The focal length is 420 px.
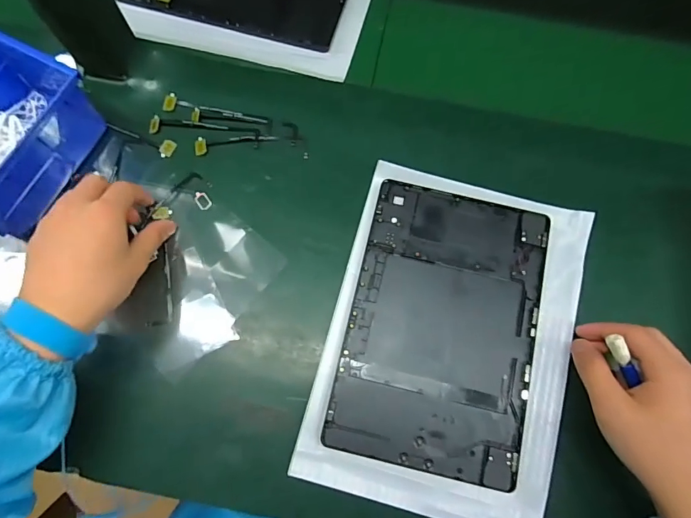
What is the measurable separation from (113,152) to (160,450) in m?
0.270

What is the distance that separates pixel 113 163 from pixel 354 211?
8.93 inches

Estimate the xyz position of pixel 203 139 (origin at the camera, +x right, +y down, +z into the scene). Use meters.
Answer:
(-0.133, -0.111, 0.404)

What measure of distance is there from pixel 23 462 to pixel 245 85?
14.04 inches

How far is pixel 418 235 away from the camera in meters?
0.382

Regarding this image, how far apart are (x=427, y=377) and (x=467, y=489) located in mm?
90

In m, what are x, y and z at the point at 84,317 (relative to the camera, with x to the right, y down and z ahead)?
(-0.177, 0.040, 0.285)

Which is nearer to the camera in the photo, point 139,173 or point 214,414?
point 214,414

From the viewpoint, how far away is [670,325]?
404mm

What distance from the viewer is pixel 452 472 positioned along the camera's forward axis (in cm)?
32.4

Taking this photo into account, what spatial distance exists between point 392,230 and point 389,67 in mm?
185

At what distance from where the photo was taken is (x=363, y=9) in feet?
1.510

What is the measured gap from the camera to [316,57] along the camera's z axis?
17.32 inches

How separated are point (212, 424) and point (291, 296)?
0.401ft

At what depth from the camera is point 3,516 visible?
28.5 cm

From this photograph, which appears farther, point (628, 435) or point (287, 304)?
point (287, 304)

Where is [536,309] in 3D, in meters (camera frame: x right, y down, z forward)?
(0.164, 0.044, 0.361)

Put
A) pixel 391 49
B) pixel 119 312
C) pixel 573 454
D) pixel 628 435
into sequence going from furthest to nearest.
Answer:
1. pixel 391 49
2. pixel 119 312
3. pixel 573 454
4. pixel 628 435

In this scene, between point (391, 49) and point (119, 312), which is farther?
point (391, 49)

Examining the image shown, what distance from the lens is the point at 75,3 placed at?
36.2 centimetres

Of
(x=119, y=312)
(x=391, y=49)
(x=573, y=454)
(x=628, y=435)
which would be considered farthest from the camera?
(x=391, y=49)

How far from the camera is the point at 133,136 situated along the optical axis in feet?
1.325

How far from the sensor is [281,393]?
1.122 feet
